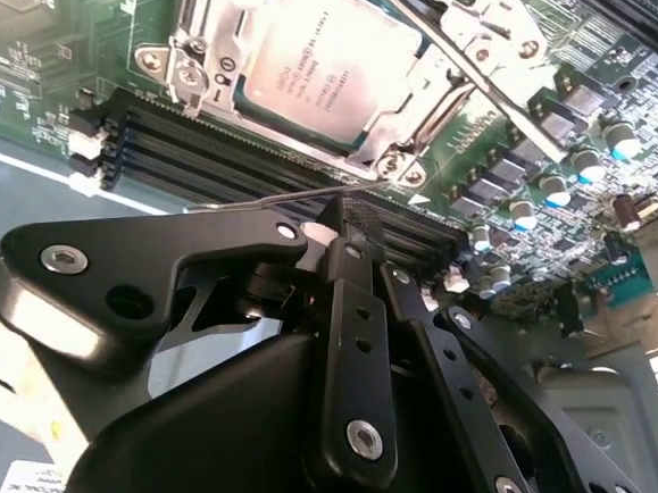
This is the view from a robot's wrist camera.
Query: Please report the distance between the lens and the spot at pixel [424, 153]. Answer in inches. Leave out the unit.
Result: 6.1
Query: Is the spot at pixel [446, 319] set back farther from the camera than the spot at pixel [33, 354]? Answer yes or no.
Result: Yes.
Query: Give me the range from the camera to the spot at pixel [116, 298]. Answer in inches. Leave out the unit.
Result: 2.8
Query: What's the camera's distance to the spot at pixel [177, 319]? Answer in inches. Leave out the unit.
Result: 3.7
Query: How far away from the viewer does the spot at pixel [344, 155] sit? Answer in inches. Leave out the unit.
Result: 6.0
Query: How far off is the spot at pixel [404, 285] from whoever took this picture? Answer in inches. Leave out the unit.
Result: 4.8
